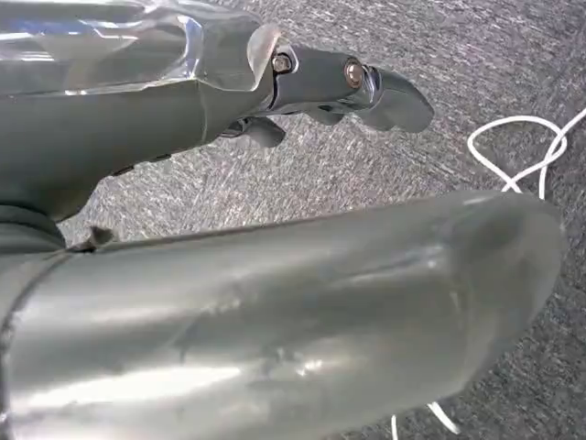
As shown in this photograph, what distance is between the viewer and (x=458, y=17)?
2.112ft

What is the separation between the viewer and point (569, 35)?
0.562 meters

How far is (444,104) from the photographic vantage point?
657 mm

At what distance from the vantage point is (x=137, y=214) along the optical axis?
40.76 inches

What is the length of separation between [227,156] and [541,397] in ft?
2.468

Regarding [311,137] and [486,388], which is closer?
[486,388]

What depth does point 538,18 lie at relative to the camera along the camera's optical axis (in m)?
0.583

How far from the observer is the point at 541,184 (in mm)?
566

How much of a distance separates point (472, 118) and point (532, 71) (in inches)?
4.50

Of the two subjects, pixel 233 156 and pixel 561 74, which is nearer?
pixel 561 74

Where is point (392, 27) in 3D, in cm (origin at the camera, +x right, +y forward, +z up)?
(18.2, 70.1, 35.1)

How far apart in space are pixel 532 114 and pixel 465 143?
0.110m

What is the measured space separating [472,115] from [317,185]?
31.1 centimetres

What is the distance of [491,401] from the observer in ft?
2.027

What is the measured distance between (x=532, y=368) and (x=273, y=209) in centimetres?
55.3

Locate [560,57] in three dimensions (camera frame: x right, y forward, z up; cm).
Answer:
(41.7, 56.8, 25.4)

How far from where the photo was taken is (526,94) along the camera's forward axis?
0.593 metres

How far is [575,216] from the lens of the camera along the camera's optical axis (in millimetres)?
557

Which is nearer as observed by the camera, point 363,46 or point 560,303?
point 560,303

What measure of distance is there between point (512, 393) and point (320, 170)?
51.6cm

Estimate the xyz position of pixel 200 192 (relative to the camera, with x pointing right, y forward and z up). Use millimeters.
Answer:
(-211, 933, 64)
